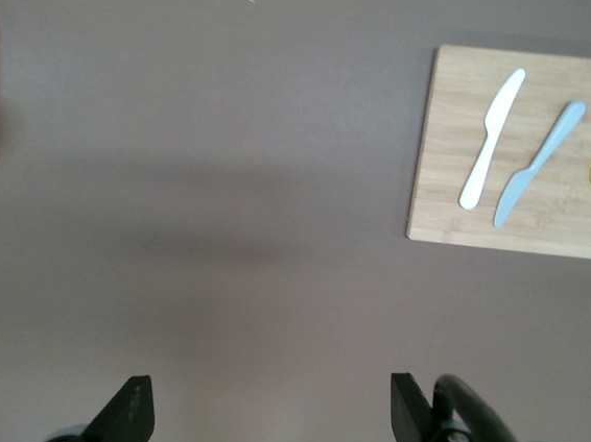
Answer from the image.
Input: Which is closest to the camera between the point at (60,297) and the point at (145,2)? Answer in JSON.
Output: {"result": "point at (145,2)"}
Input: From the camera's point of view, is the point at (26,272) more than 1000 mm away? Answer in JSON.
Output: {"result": false}
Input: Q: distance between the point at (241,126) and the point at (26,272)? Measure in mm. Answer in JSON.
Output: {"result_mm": 372}
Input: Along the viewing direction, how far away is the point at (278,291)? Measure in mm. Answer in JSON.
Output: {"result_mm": 561}
